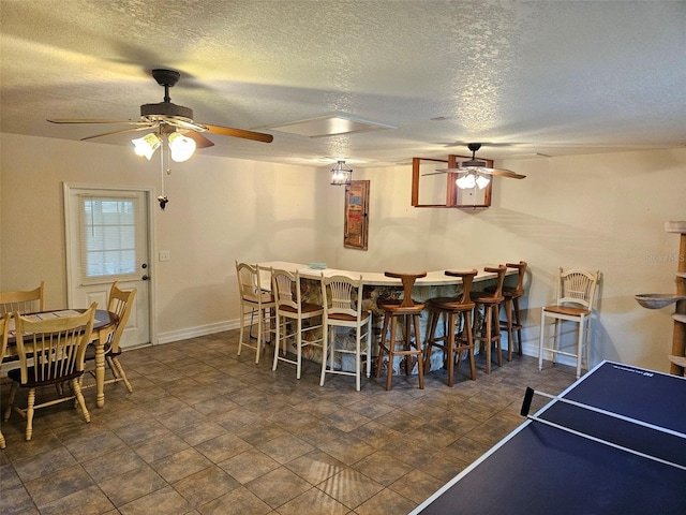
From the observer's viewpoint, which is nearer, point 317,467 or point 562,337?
point 317,467

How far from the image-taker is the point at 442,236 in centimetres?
605

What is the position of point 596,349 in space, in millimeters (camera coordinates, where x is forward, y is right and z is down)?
(4820, 2761, 998)

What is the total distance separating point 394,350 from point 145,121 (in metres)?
3.21

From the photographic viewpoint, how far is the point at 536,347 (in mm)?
5316

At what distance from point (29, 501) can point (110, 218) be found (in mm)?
3208

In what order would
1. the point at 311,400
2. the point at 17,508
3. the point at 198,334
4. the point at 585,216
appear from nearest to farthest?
the point at 17,508, the point at 311,400, the point at 585,216, the point at 198,334

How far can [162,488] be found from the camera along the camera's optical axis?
2.65 meters

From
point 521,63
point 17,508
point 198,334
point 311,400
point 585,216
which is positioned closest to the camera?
point 521,63

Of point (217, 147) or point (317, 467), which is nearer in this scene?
point (317, 467)

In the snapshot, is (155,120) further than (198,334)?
No

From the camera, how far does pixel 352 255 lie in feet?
23.4

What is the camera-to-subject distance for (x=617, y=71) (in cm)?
201

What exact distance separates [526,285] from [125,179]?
191 inches

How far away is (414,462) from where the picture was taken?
9.73 ft

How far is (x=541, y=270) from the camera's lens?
5203mm

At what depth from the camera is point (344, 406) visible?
3834 millimetres

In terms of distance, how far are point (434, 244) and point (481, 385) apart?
7.58ft

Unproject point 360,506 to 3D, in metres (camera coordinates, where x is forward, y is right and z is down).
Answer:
(2.52, 0.10, 1.42)

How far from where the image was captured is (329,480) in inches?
109

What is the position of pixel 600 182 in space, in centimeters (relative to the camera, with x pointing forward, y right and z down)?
(471, 275, -79)

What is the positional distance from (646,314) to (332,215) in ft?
14.7

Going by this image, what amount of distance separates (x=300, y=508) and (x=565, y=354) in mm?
3516
